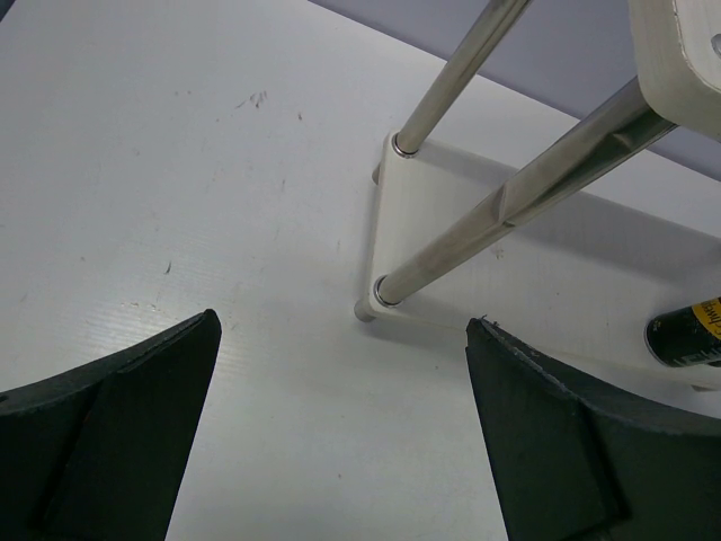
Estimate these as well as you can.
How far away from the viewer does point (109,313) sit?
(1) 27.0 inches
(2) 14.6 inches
(2) 14.6 inches
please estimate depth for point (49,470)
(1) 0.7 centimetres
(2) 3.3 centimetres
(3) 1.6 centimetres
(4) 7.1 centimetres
(4) 7.1 centimetres
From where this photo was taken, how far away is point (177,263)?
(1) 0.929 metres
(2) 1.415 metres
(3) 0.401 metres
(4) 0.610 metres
(3) 0.401 metres
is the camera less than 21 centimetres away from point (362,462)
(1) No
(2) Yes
(1) No
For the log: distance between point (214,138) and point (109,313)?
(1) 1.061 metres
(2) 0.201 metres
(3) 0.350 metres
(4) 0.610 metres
(2) 0.201 metres
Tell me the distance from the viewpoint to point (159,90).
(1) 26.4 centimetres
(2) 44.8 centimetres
(2) 44.8 centimetres
